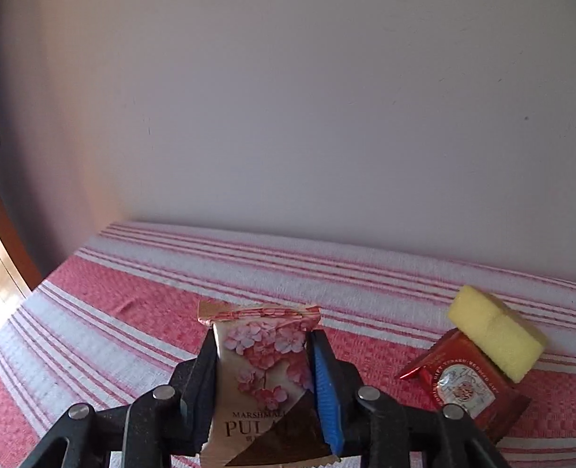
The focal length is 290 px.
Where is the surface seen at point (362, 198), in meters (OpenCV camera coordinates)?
(0.068, -0.032, 0.258)

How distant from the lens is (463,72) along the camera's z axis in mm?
165

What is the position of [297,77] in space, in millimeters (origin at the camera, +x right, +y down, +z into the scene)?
(11, -129, 214)

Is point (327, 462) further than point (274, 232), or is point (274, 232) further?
point (274, 232)

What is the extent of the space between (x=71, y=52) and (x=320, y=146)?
353 mm

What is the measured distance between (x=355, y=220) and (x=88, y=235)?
472mm

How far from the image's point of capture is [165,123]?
27.7 cm

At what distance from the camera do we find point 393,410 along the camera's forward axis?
0.067m

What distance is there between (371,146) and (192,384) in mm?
217

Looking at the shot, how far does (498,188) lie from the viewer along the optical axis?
0.201m

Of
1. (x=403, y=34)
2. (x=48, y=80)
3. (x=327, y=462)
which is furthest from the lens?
(x=48, y=80)

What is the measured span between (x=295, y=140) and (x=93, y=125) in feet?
0.919

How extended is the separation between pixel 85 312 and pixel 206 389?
0.206 metres

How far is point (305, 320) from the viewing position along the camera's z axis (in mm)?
110

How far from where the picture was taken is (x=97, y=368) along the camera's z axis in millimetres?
161

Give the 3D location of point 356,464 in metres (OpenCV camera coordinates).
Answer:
(0.038, 0.113, 0.108)

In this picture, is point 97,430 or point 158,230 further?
point 158,230

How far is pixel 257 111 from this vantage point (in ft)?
0.794

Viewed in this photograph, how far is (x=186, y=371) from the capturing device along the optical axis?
86 mm

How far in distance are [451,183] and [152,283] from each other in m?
0.280

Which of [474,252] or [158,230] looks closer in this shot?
[474,252]

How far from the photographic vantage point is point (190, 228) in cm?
32.5

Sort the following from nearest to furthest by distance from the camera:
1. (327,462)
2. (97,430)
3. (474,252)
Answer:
(97,430) < (327,462) < (474,252)
